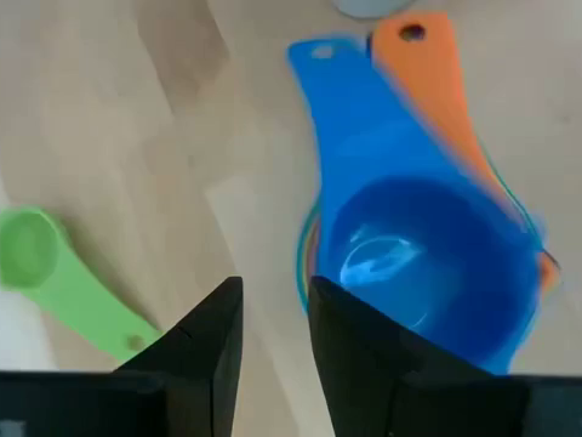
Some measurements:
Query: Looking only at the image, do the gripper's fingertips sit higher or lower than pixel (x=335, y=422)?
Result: higher
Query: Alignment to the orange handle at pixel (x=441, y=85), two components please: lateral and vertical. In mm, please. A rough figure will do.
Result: 64 mm right; 54 mm up
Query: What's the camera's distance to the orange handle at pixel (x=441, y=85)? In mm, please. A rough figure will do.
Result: ~142 mm
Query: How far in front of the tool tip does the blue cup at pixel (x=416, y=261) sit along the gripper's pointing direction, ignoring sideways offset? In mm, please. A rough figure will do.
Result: ~38 mm
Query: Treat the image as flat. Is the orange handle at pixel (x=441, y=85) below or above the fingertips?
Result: above
